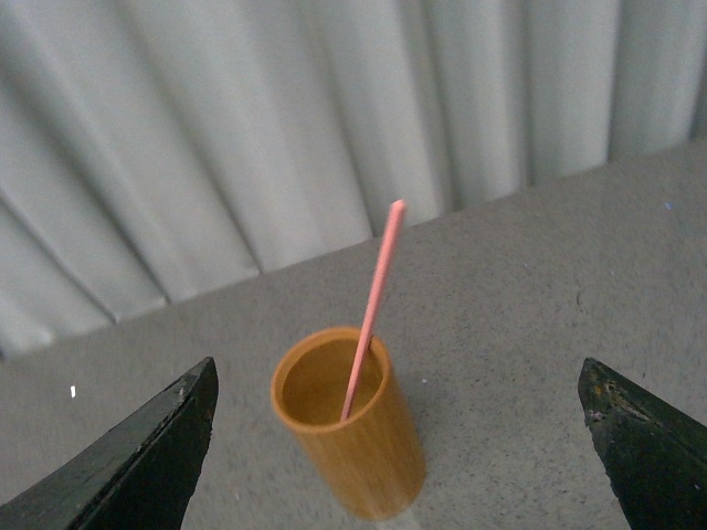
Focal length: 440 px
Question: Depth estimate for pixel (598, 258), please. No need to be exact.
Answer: roughly 47 cm

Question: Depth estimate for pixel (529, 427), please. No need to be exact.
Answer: roughly 35 cm

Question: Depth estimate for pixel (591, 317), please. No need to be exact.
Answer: roughly 42 cm

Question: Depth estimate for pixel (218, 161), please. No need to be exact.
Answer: roughly 55 cm

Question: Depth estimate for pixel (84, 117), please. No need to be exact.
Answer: roughly 46 cm

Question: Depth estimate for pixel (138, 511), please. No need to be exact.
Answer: roughly 7 cm

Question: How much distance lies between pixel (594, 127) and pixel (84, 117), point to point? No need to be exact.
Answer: roughly 63 cm

